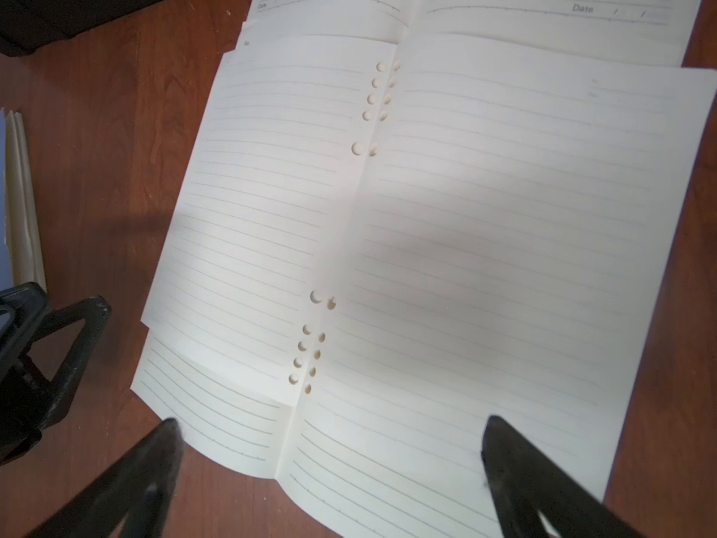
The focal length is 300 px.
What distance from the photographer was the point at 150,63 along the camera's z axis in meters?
0.246

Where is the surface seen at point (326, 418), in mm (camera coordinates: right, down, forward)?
(-20, 81, 176)

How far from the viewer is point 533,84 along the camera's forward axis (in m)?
0.169

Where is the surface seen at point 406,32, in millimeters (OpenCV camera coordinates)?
(29, -134, 185)

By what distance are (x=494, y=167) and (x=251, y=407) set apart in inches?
7.65

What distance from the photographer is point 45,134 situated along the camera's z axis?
272 mm

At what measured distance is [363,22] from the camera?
0.192 metres

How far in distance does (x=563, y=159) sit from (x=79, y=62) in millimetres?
413

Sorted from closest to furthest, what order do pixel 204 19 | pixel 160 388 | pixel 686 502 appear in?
pixel 686 502 < pixel 160 388 < pixel 204 19

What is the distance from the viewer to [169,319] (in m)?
0.209

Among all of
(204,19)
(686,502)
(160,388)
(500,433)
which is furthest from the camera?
(204,19)

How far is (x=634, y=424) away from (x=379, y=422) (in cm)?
11.9

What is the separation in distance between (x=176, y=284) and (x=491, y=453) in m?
0.212

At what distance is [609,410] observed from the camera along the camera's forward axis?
15.3cm

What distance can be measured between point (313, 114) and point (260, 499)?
0.756ft

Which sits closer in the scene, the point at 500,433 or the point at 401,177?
the point at 500,433

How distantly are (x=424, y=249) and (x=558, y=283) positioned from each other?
0.218 ft

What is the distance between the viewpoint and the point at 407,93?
181 mm

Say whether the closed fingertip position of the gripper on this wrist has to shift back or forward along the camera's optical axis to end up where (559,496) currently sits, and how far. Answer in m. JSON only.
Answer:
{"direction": "back", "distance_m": 0.026}

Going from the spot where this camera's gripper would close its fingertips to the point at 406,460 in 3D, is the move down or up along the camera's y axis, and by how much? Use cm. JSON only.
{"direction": "down", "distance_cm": 4.6}

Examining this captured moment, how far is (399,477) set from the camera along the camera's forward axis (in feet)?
0.545

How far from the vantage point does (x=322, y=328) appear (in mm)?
181

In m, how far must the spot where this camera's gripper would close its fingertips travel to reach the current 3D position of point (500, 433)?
0.048

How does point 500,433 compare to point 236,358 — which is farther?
point 236,358

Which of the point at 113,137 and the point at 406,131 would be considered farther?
the point at 113,137

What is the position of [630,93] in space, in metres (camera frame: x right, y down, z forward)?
(0.135, -0.082, 0.162)

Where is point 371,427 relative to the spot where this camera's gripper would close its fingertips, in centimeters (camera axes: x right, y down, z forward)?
(1.4, 3.3, 7.5)
